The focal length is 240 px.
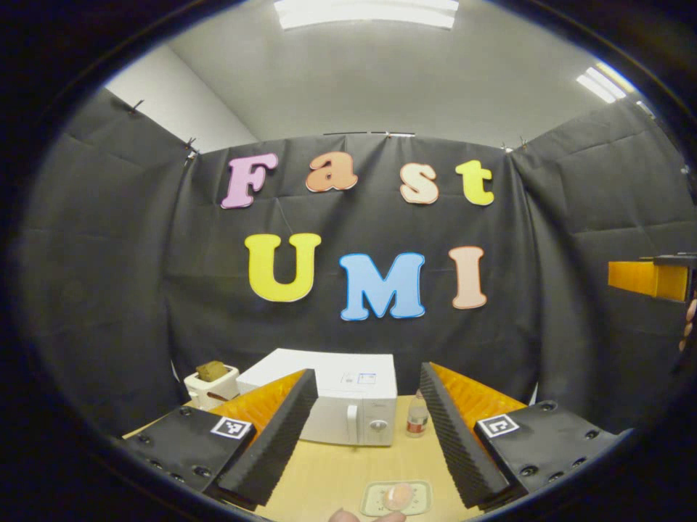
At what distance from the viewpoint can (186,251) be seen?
1000 mm

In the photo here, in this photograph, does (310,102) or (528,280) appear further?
(310,102)

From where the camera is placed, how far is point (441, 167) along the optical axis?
1096mm

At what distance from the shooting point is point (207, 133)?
1.96 m

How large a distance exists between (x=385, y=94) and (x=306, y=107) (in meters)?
1.07

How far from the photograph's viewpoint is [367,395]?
18.66 inches

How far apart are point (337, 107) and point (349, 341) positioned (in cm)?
307.5

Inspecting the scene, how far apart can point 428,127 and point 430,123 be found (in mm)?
100

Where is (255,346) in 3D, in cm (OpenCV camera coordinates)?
(-44.0, 44.4, 94.9)

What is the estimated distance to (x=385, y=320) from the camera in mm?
969

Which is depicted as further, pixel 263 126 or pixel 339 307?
pixel 263 126

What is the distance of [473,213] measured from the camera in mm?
1034

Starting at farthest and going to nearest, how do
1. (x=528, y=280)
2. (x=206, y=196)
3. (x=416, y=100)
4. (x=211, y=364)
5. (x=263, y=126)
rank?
(x=263, y=126), (x=416, y=100), (x=206, y=196), (x=528, y=280), (x=211, y=364)

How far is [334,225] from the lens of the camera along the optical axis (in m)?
1.04

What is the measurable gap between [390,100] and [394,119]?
0.41m

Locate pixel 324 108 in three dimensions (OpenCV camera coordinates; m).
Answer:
(-0.359, -2.301, 2.441)

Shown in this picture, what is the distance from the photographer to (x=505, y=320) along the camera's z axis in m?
0.91

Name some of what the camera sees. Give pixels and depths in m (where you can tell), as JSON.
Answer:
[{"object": "small bottle", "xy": [417, 420], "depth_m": 0.478}, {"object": "wooden table", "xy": [329, 479]}, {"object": "white microwave", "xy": [351, 397], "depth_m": 0.467}]
